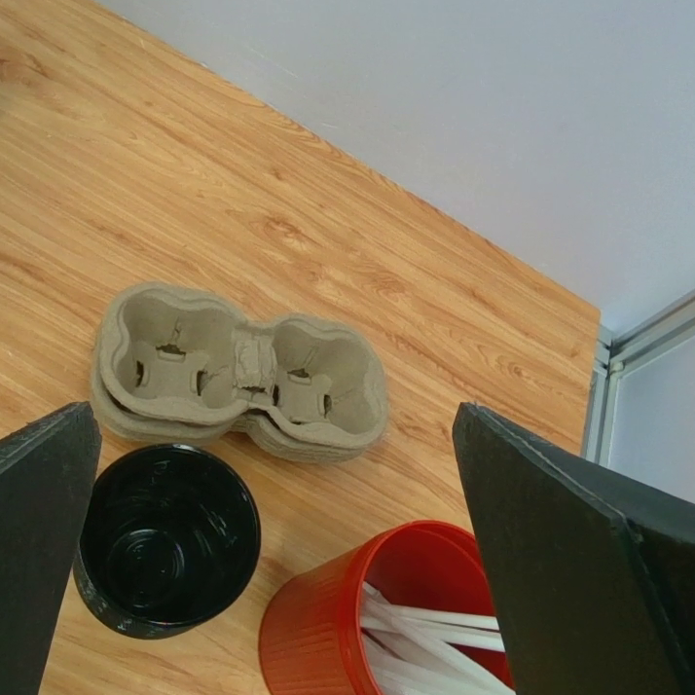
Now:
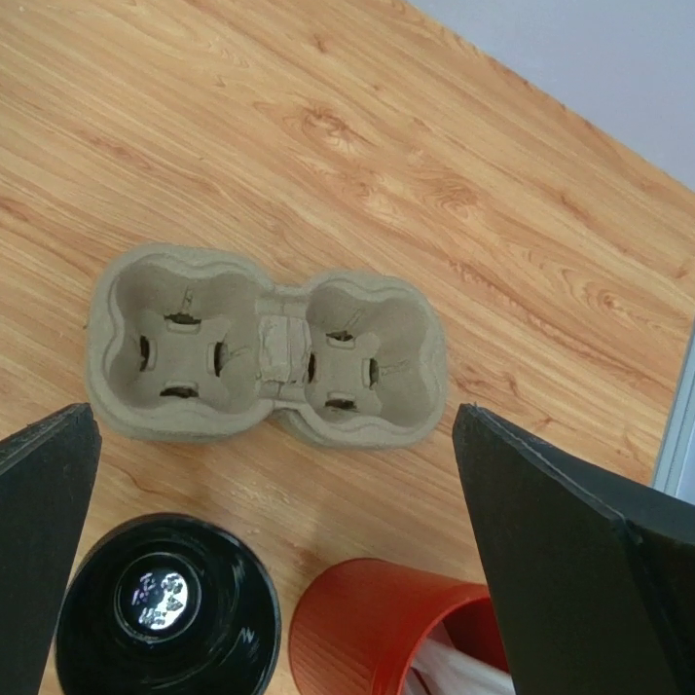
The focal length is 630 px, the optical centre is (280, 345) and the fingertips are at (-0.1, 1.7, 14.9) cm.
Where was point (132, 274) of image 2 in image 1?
[134, 305]
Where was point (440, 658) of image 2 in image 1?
[394, 613]
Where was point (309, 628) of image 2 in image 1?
[277, 626]
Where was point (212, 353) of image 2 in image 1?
[195, 378]
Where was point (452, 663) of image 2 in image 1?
[405, 616]
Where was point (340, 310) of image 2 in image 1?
[298, 347]
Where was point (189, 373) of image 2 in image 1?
[175, 390]
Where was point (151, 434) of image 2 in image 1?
[146, 425]
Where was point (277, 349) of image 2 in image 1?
[250, 362]
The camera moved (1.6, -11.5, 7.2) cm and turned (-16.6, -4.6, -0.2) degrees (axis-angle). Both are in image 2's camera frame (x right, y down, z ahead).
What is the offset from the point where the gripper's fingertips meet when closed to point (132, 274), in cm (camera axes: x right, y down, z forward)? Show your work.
Same point in image 1: (134, 305)
Lens distortion: small
Corrected for the turn = (134, 305) rotated by (16.6, 4.6, 0.2) degrees = (180, 114)
Disparity in y = 114 - 274 = -160 px
Pixels from centre = 114 - 345 = -231 px
Depth = (focal length · move down - pixels from centre · move ahead) / disparity = (630 · (-11.5) - (-231) · 7.2) / (-160) = (-7245 - (-1663.2)) / (-160) = -5581.8 / (-160) = 34.9 cm
Right of the camera = (x - centre x) · depth / focal length = (132 - 280) · 34.9 / 630 = -8.2 cm
Down from the camera = (y - centre y) · depth / focal length = (274 - 345) · 34.9 / 630 = -3.9 cm
Offset = (right, down, depth) - fingertips = (-8.2, -3.9, 34.9) - (-0.1, 1.7, 14.9) = (-8.1, -5.6, 20.0) cm
Between the fingers? no
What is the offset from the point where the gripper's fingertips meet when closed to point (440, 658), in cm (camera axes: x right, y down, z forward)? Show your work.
Same point in image 1: (394, 613)
Lens distortion: small
Corrected for the turn = (394, 613) rotated by (16.6, 4.6, 0.2) degrees = (436, 419)
Disparity in y = 419 - 658 = -239 px
Pixels from centre = 419 - 345 = 74 px
Depth = (focal length · move down - pixels from centre · move ahead) / disparity = (630 · (-11.5) - 74 · 7.2) / (-239) = (-7245 - 532.8) / (-239) = -7777.8 / (-239) = 32.5 cm
Right of the camera ≈ 8.3 cm
Down from the camera ≈ 16.3 cm
Offset = (right, down, depth) - fingertips = (8.3, 16.3, 32.5) - (-0.1, 1.7, 14.9) = (8.4, 14.6, 17.6) cm
Between the fingers? no
